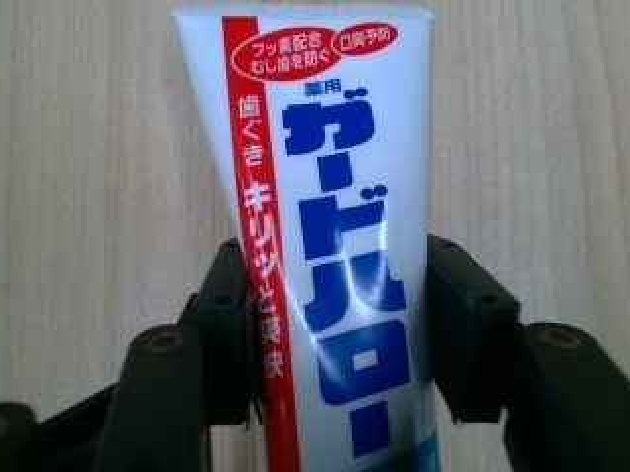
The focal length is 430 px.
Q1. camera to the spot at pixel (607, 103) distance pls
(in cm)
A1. Looks like 11.6 cm.

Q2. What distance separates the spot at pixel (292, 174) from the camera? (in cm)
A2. The spot at pixel (292, 174) sits about 7.4 cm away.

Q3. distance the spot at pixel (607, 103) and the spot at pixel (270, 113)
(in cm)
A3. Roughly 9.7 cm.

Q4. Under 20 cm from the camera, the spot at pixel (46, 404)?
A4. Yep.

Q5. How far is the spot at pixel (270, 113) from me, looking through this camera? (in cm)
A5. About 7.3 cm from the camera.

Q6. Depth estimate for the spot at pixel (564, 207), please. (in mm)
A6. Depth: 115 mm.

